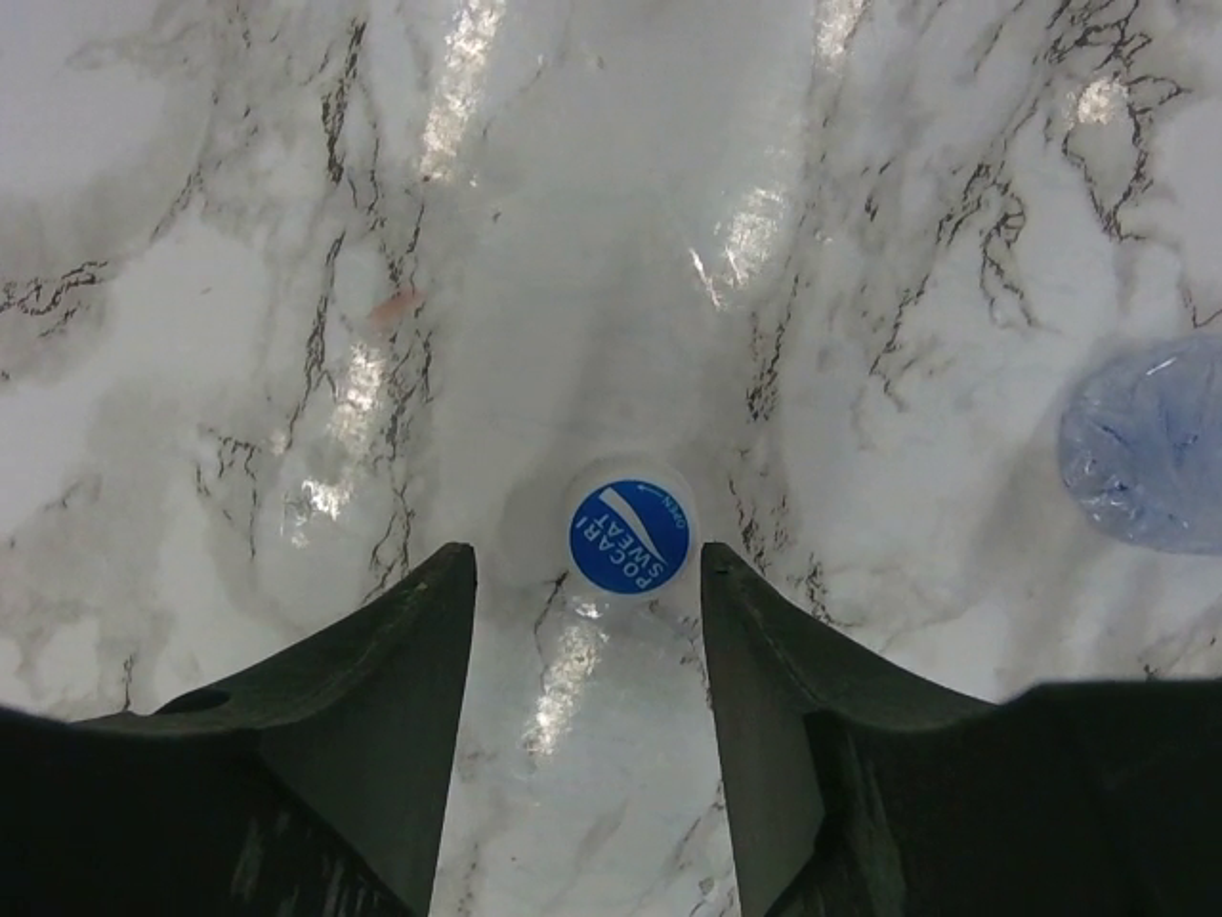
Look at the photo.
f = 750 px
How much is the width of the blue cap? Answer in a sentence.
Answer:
In reality, the blue cap is 2.5 cm wide.
